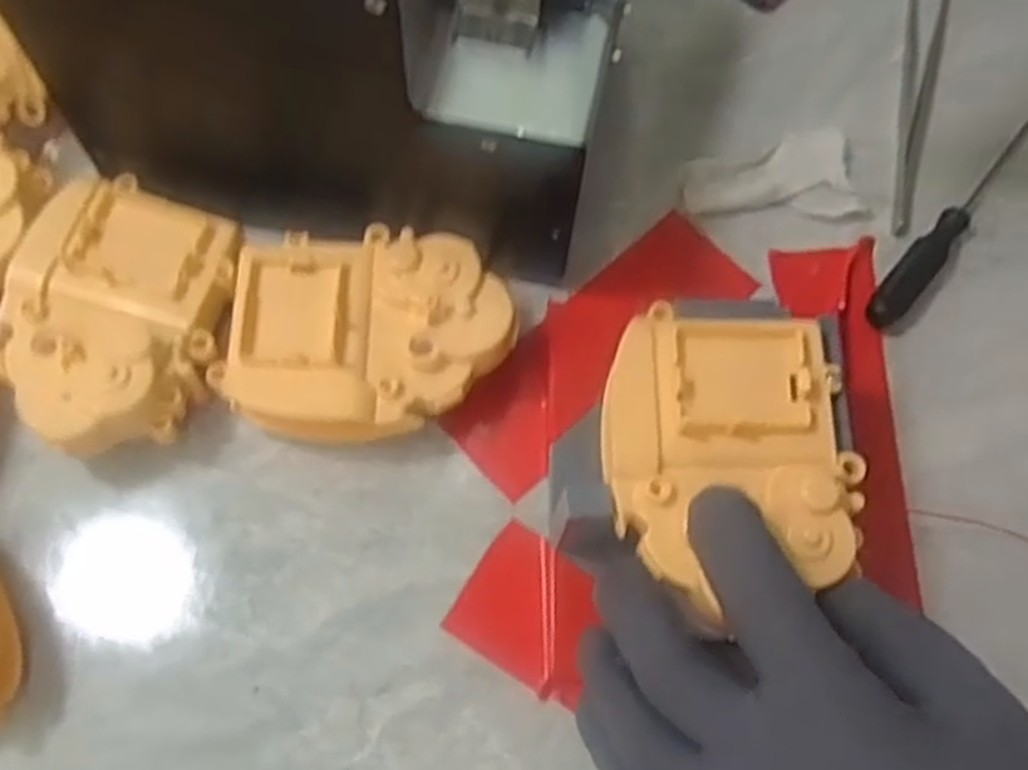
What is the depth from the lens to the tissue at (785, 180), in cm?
35.7
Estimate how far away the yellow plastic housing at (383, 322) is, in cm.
31.9
